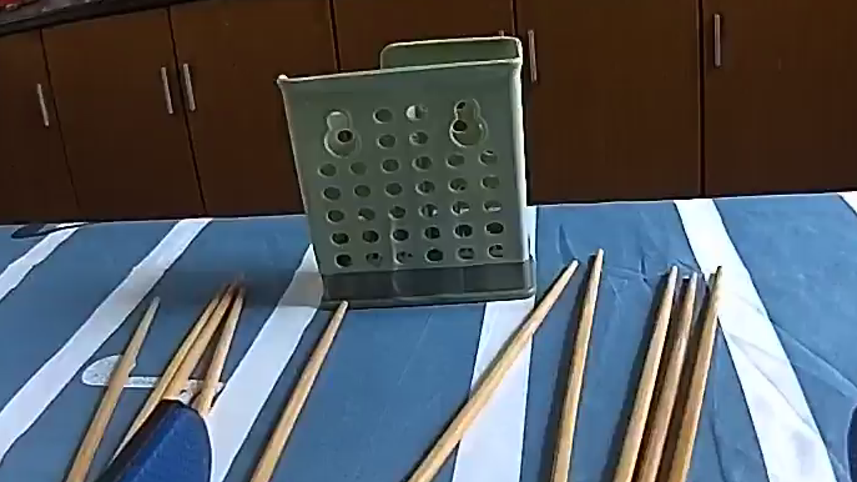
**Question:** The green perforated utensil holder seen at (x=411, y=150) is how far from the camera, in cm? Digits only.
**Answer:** 41.1

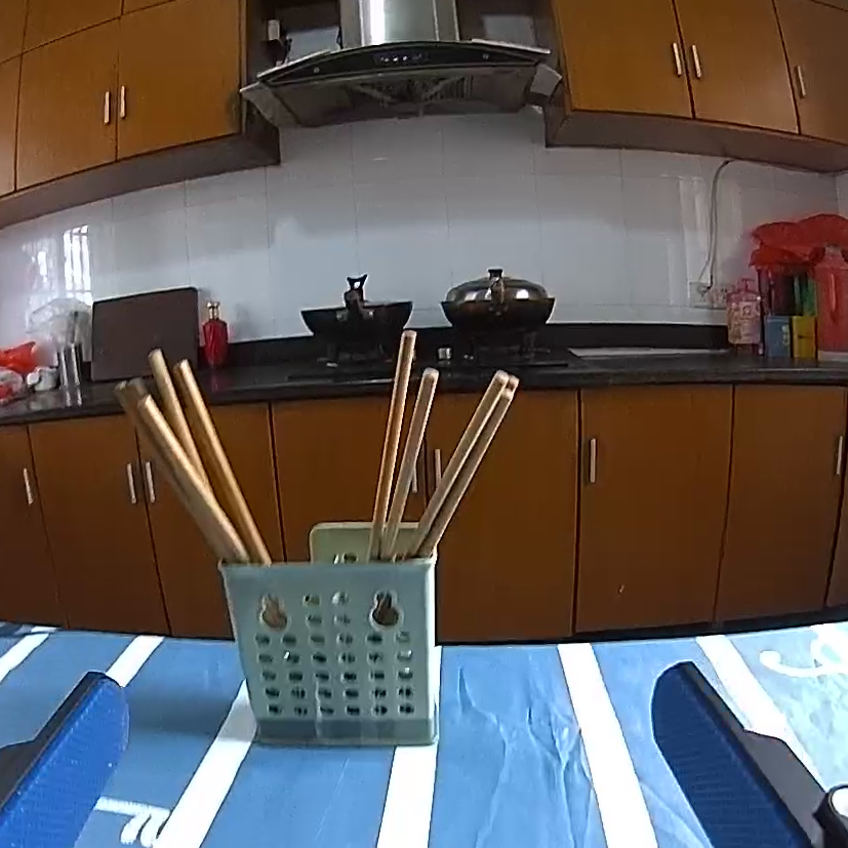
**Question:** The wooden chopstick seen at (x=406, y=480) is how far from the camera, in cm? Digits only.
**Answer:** 33.3

